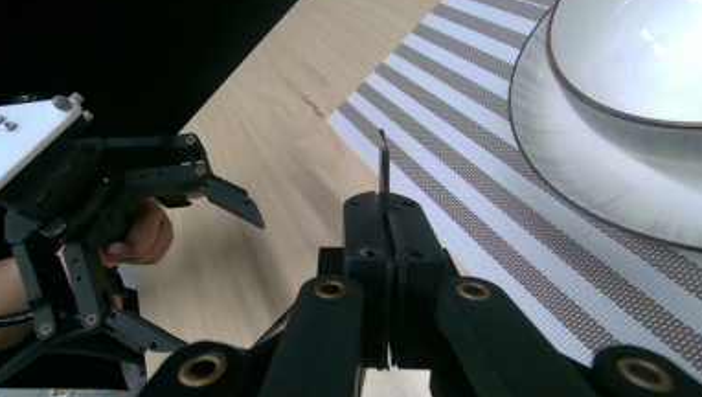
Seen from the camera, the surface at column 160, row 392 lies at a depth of 2.0 inches.
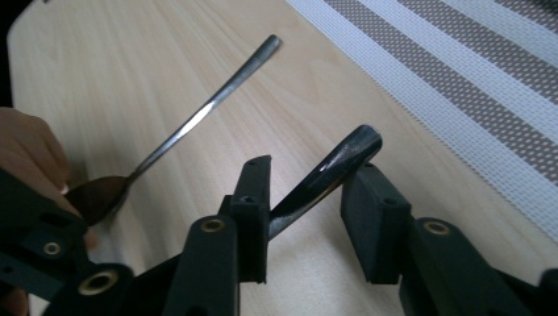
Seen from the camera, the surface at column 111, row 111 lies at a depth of 8.9 inches.
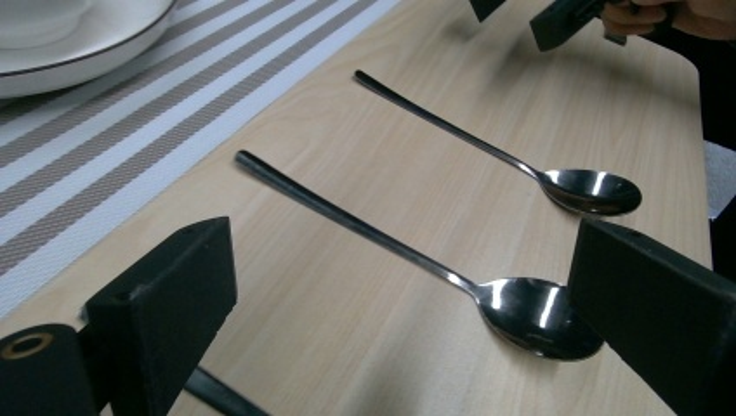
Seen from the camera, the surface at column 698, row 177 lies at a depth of 10.2 inches.
